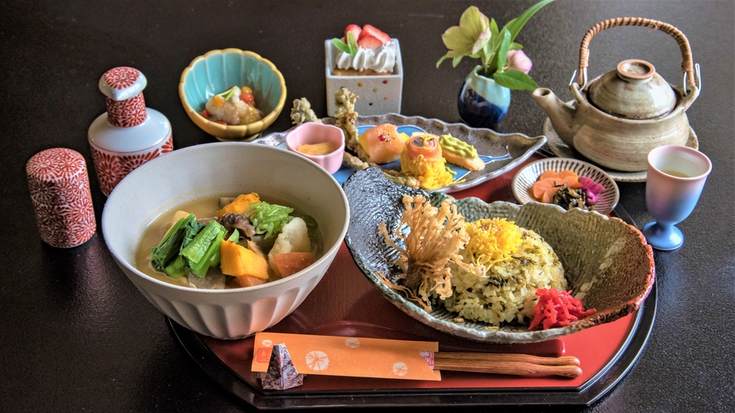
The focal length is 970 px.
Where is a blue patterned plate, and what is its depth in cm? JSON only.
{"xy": [479, 138], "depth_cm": 86.6}
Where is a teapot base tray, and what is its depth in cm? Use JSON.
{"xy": [612, 172], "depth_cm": 83.3}
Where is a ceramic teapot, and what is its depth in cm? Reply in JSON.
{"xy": [624, 105], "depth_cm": 81.5}
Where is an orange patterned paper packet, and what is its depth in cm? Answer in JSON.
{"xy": [350, 356], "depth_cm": 64.6}
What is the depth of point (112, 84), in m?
0.745
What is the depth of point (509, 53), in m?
0.880
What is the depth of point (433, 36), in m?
1.037
